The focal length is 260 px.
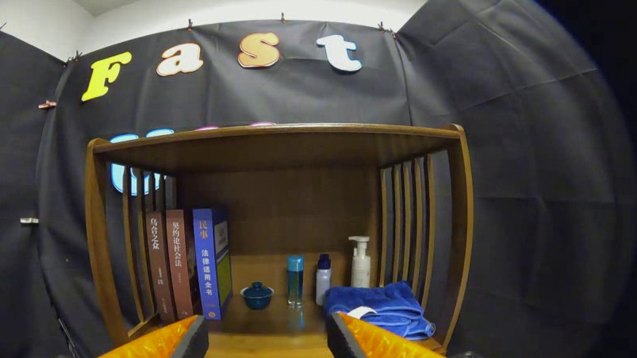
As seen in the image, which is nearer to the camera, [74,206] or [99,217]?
[99,217]

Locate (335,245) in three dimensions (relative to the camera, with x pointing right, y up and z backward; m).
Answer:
(0.050, -0.207, -0.693)

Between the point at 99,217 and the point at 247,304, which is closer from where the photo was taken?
the point at 99,217

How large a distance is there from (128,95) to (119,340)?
103.1 centimetres

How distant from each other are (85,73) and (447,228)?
5.865 ft

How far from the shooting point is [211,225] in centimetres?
48.6

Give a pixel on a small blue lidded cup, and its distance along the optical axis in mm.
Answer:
[257,296], 549 mm

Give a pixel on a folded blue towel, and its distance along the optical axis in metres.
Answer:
[381,309], 0.431 metres

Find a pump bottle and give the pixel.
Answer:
(360, 261)

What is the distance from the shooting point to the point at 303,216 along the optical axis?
0.69 metres

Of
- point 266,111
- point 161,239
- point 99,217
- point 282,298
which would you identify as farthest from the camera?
point 266,111

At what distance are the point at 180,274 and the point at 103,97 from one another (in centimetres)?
98.4

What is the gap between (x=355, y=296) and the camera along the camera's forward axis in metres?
0.51

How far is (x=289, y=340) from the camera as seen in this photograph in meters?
0.41

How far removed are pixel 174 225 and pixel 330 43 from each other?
1.00 meters

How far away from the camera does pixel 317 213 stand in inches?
27.55

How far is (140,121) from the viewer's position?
2.685 ft

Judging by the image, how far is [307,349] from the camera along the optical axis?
380 millimetres

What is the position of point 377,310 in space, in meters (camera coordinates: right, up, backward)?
(0.126, -0.277, -0.427)

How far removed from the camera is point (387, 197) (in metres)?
0.69

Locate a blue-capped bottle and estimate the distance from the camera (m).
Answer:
(295, 279), 0.573 m
